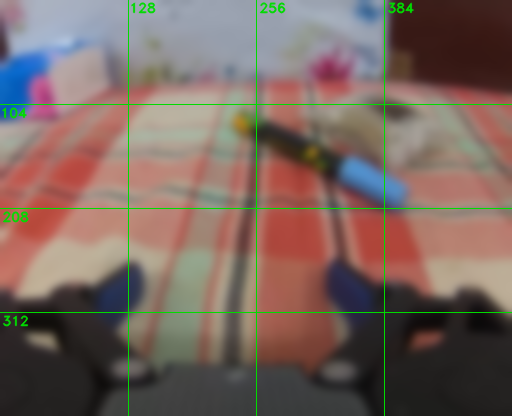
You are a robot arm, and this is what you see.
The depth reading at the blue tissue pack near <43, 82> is 28.0 cm.
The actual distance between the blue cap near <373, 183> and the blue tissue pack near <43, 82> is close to 30.6 cm.
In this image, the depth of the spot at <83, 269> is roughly 15.9 cm.
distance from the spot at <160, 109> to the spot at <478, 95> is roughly 35.3 cm
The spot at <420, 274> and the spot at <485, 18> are 37.2 cm apart.
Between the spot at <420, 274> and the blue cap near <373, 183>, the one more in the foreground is the spot at <420, 274>.
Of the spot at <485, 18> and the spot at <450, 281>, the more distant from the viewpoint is the spot at <485, 18>.
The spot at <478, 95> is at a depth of 33.5 cm.
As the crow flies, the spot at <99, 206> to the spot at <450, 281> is 19.9 cm.
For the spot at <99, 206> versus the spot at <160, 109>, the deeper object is the spot at <160, 109>.
